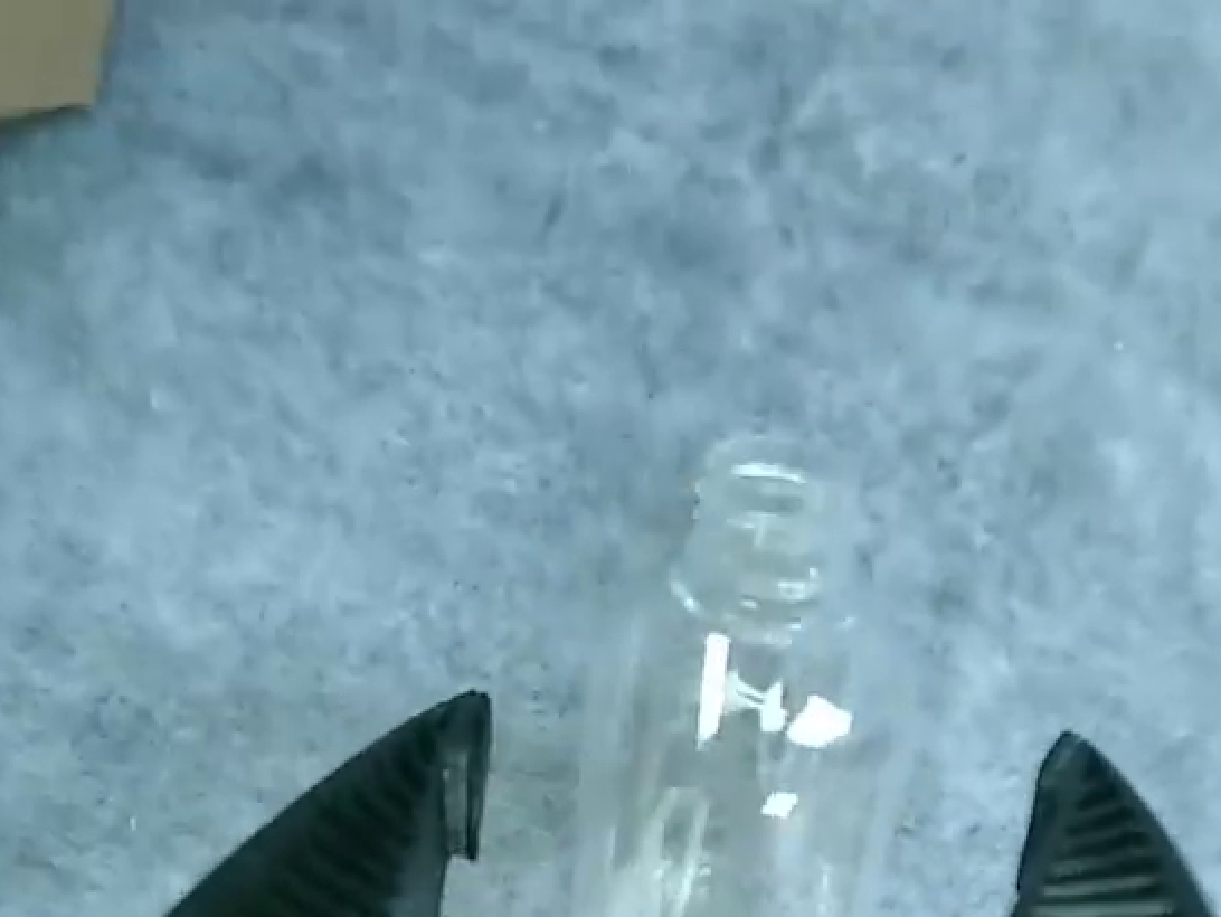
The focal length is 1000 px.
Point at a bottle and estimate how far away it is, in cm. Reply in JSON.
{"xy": [741, 788], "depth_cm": 15.7}
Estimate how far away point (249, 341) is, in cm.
13.2
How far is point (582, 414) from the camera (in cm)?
13.4
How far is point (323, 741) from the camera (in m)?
0.159
